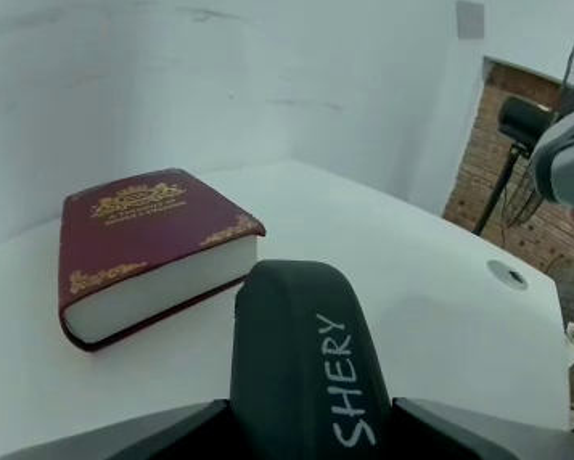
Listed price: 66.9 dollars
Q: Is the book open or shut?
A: Shut
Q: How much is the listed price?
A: 66.9 dollars
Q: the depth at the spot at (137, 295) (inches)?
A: 5.6 in
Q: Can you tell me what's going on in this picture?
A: A dark gripper marked with the word SHERY is held over a white tabletop where a maroon and gold book lies, with a white wall and some brickwork behind.
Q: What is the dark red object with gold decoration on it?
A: A thick hardcover book
